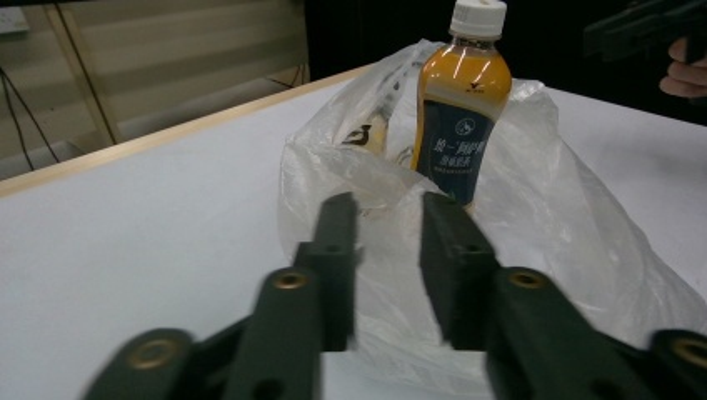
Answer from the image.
1. Estimate the distance that separates the bottle located at (466, 117) and pixel (462, 285).
181 mm
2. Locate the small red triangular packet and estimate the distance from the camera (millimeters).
small red triangular packet not visible
